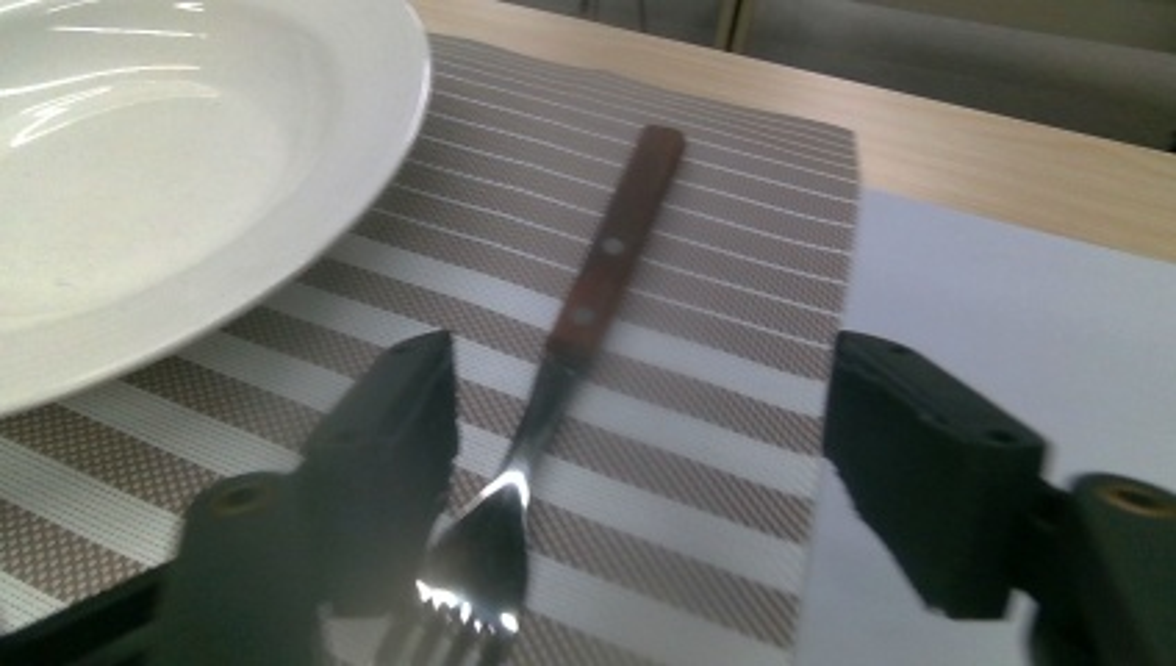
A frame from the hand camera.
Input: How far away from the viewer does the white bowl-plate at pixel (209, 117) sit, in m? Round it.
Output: Roughly 0.20 metres from the viewpoint.
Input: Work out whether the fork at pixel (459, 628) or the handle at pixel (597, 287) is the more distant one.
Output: The handle is further away.
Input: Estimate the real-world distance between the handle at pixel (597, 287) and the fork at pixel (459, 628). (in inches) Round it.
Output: approx 4 inches
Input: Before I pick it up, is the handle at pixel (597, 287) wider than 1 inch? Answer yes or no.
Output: no
